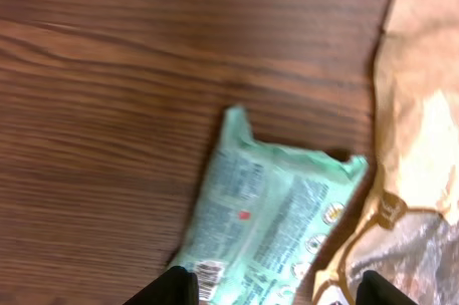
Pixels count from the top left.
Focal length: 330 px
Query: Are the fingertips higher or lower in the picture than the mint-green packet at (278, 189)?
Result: Lower.
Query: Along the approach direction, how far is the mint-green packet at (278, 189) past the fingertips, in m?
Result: 0.067 meters.
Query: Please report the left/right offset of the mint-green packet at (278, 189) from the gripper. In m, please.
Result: Right: 0.003 meters.
